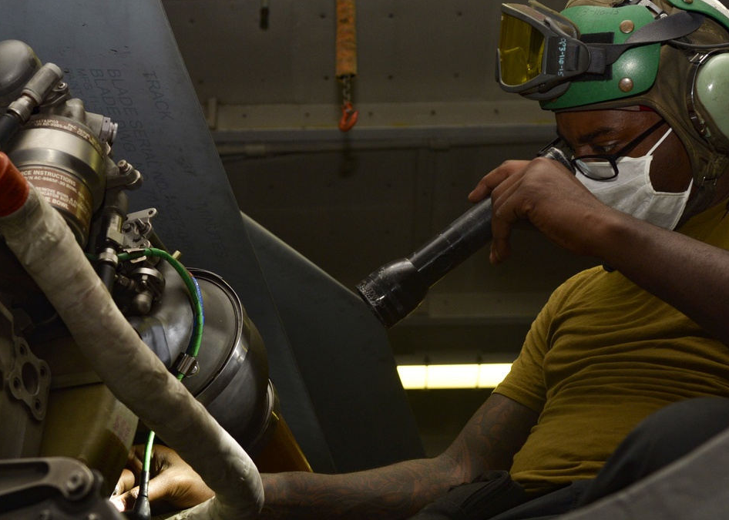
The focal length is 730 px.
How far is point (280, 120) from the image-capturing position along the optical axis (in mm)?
2759

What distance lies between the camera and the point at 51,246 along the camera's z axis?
58 cm

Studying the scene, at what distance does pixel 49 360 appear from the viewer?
978mm

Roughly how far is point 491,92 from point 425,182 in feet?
1.45

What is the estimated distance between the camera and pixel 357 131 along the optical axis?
2718mm

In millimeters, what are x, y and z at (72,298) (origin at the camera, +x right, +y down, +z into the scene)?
(-235, 31, 592)

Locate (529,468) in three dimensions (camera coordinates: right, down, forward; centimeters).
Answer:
(26, 33, 116)

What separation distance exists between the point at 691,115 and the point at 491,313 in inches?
86.3

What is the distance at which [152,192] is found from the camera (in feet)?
4.46

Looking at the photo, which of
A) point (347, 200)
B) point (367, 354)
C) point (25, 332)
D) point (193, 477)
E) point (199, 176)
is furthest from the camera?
point (347, 200)

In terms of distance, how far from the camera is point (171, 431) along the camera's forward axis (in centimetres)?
68

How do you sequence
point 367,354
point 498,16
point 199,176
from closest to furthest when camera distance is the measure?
point 199,176 → point 367,354 → point 498,16

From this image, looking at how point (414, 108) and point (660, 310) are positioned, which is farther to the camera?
point (414, 108)

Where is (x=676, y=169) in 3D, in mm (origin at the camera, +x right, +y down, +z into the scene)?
(518, -149, 1211)

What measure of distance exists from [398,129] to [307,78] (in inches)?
14.9

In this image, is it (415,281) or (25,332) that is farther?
(415,281)

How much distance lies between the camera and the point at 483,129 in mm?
2752

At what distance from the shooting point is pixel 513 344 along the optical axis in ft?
11.5

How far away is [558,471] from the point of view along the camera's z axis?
3.59ft

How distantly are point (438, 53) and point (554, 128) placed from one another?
0.54 m

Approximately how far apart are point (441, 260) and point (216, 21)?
1.71 metres

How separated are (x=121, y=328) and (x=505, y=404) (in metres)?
0.95
